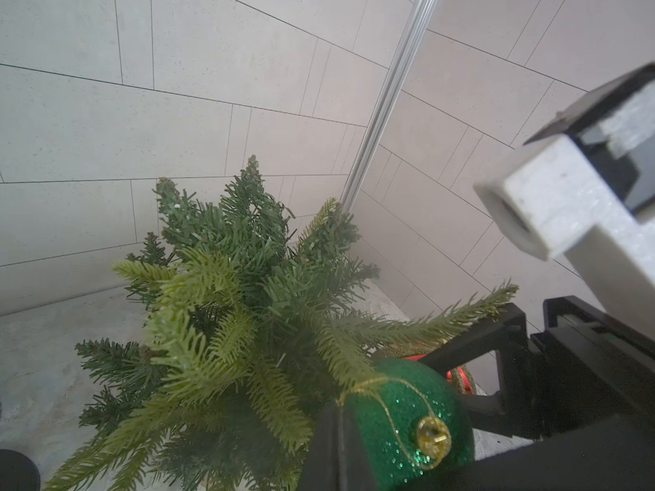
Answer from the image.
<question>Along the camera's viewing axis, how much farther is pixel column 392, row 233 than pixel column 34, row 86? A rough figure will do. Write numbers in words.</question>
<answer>forty-six centimetres</answer>
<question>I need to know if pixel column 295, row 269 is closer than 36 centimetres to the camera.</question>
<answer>yes</answer>
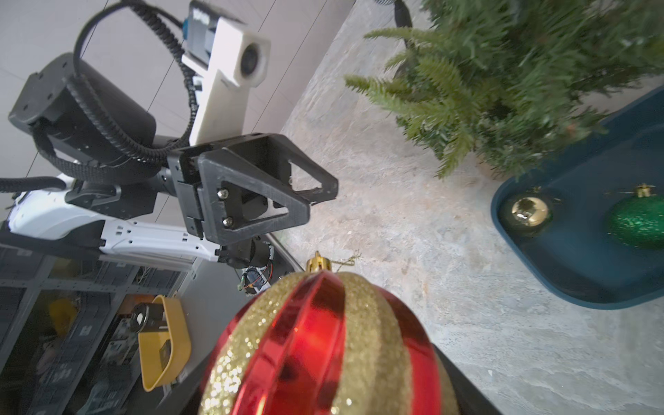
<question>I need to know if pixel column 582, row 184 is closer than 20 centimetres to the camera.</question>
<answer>no</answer>
